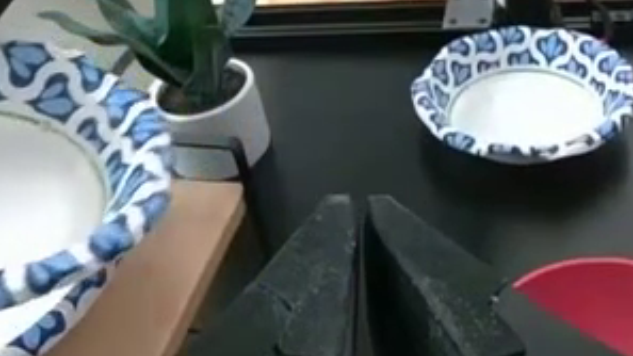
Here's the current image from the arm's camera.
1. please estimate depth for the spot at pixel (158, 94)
63.3 centimetres
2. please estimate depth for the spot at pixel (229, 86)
63.2 centimetres
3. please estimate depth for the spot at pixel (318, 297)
7.3 centimetres
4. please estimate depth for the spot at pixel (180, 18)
49.7 centimetres
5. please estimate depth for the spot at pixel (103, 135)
36.5 centimetres
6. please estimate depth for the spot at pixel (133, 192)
32.8 centimetres
